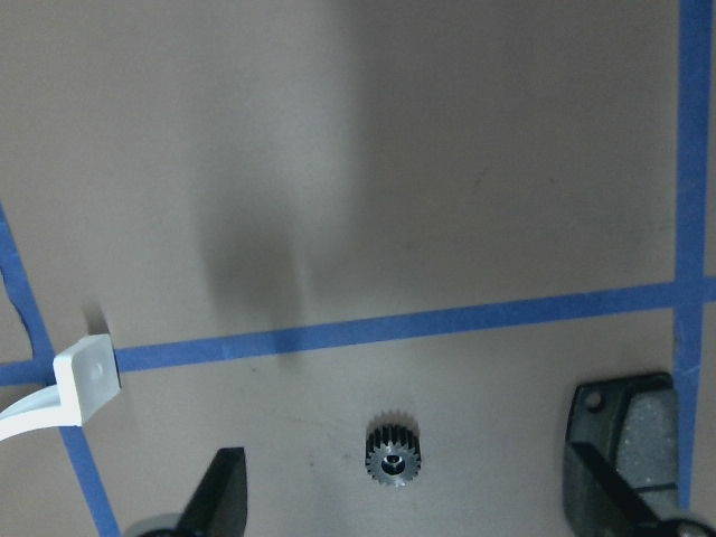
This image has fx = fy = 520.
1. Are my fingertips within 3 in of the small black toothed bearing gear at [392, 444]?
yes
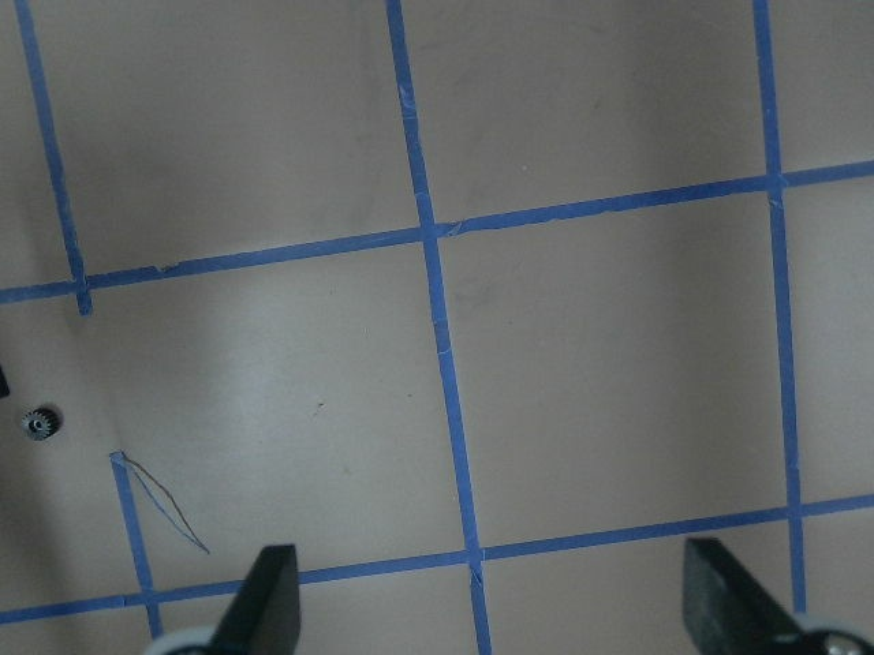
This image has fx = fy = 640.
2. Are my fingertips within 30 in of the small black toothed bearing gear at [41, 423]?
yes
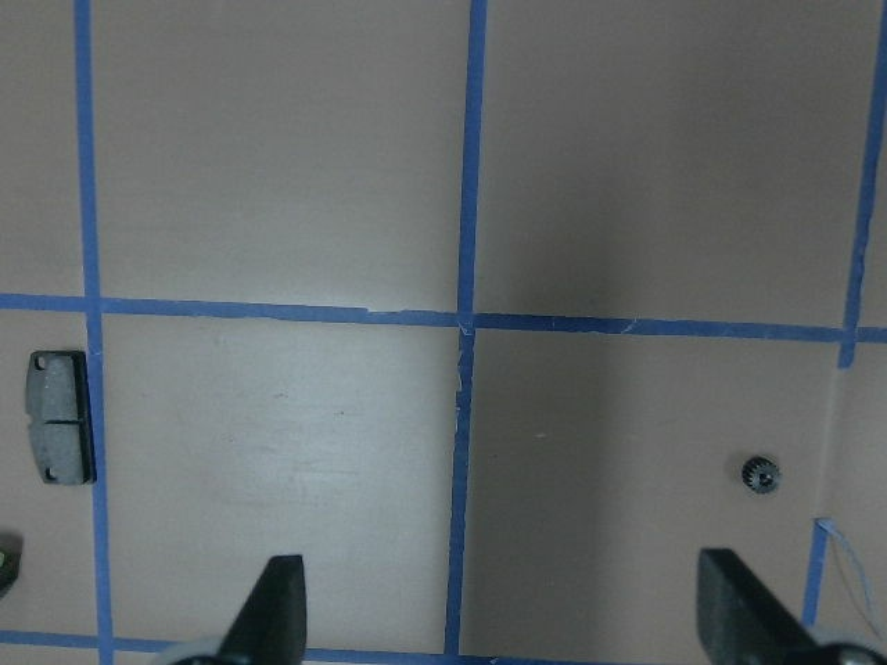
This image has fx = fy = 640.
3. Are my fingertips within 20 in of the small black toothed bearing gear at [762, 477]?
yes
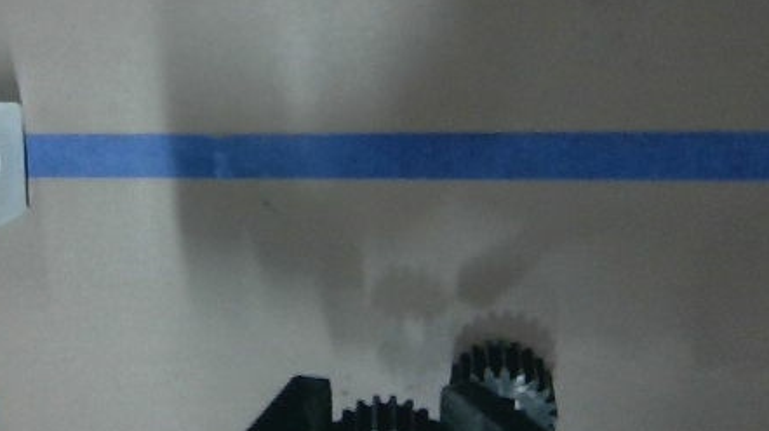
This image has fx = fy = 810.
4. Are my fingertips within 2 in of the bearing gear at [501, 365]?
yes
